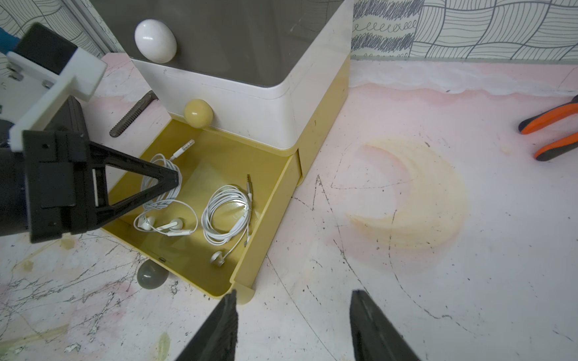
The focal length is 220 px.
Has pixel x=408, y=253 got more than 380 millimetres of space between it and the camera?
No.
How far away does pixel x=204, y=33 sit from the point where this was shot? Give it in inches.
6.4 inches.
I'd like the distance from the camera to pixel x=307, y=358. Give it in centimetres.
20.3 centimetres from the camera.
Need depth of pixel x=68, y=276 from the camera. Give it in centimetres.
It's about 28.2 centimetres away.
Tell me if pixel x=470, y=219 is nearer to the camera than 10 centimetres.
No.
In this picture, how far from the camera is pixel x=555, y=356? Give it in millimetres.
The depth is 178 millimetres.
